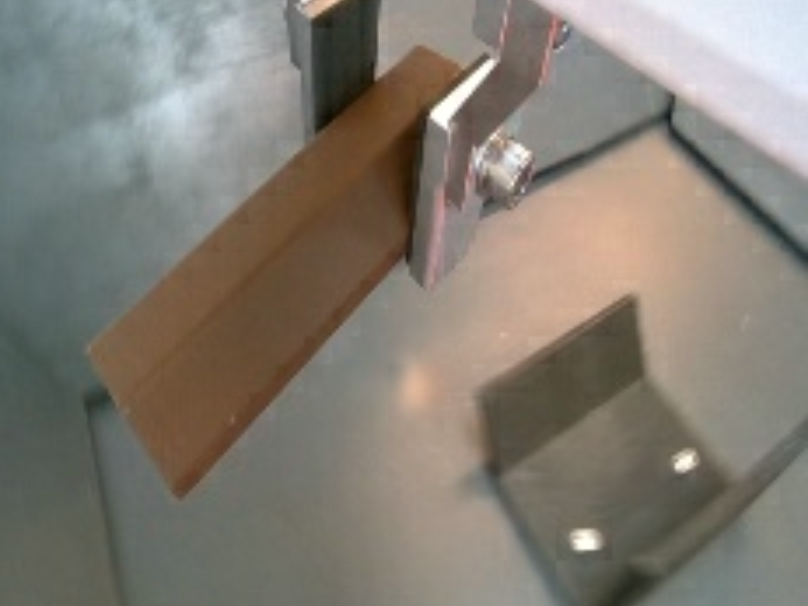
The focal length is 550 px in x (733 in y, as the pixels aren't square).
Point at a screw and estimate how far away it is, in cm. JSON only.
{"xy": [505, 166], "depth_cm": 12.0}
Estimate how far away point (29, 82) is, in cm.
32.2
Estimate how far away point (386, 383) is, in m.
0.351
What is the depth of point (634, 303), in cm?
33.7
